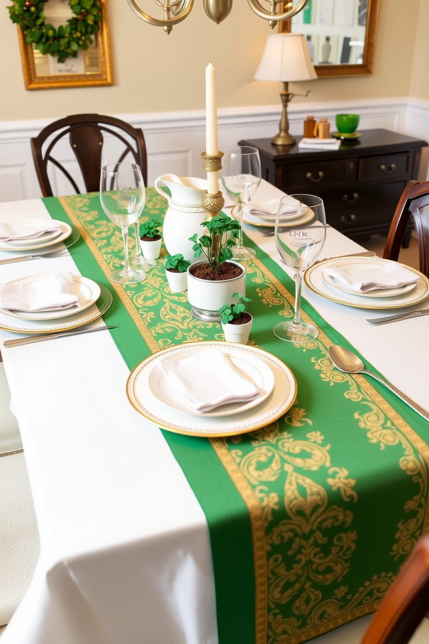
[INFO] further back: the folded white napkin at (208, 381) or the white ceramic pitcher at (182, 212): the white ceramic pitcher
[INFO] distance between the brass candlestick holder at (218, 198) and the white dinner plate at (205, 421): 0.58 metres
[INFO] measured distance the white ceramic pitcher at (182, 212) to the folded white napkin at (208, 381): 0.56 metres
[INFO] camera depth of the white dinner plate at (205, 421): 1.49 metres
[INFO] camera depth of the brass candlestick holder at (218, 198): 1.89 metres
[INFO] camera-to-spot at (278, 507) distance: 1.37 metres
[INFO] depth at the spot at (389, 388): 1.58 metres
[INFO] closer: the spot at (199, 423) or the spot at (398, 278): the spot at (199, 423)
